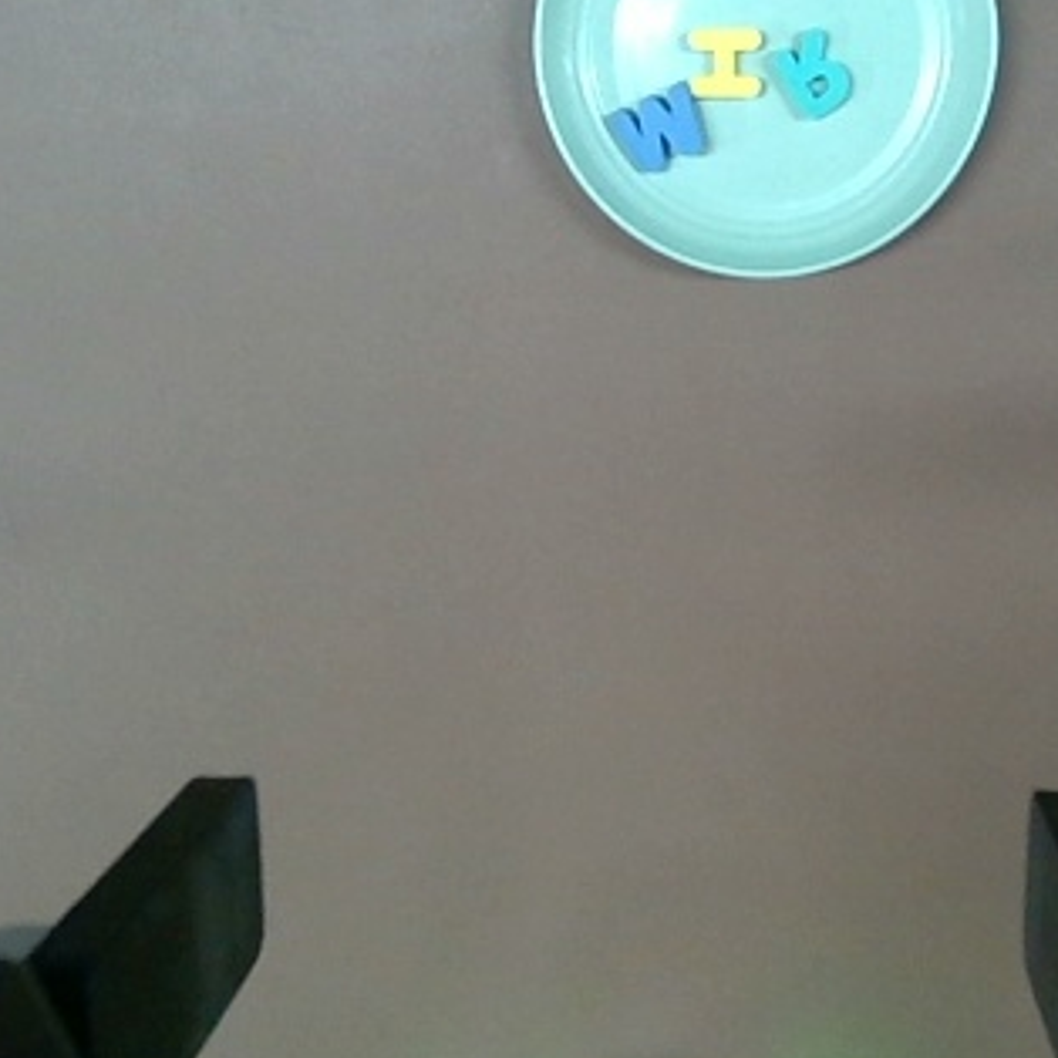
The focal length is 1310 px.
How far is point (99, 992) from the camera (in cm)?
11.4
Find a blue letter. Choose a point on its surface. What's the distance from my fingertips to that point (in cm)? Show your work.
Where the fingertips would meet: at (646, 855), depth ≈ 16.4 cm
Blue letter: at (662, 129), depth ≈ 57.9 cm
Forward = object depth − fingertip depth = 57.9 − 16.4 = 41.5 cm
Right of the fingertips ≈ -1.9 cm
Down from the fingertips ≈ -16.5 cm
Total distance = √(forward² + right² + down²) = √(41.5² + (-1.9)² + (-16.5)²) = 44.7 cm
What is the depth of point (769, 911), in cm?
67.6
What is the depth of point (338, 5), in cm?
58.2
